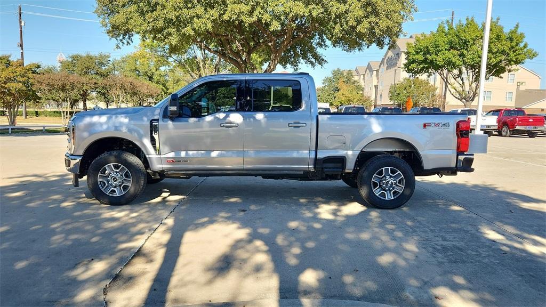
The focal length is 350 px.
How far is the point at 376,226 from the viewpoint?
488cm

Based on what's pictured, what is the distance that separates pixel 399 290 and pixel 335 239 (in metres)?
1.24

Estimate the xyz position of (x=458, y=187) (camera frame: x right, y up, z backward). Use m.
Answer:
(3.95, -0.72, -7.55)

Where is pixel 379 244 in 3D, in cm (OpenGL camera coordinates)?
(127, -108, -422)

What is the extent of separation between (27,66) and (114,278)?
80.5ft

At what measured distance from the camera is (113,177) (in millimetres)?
5648

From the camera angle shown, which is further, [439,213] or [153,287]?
[439,213]

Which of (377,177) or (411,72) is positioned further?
(411,72)

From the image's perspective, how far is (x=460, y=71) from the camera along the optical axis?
29812mm

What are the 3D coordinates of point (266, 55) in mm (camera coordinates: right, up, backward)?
(-384, 6127, -22219)

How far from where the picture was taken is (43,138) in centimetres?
1808

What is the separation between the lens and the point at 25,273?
341cm

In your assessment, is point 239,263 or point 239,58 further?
point 239,58

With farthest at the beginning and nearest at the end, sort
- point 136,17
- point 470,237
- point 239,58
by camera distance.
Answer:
point 239,58 → point 136,17 → point 470,237

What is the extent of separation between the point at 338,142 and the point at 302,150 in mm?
585

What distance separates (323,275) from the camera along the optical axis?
3.44 m

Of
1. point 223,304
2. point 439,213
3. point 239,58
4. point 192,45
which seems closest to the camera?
point 223,304

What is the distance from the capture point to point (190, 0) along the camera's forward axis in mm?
13742

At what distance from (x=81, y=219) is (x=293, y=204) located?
3179 mm

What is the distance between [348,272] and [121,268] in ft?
7.41

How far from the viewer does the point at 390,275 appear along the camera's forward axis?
3461mm

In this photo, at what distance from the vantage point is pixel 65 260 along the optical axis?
369 cm

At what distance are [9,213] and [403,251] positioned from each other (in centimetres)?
551
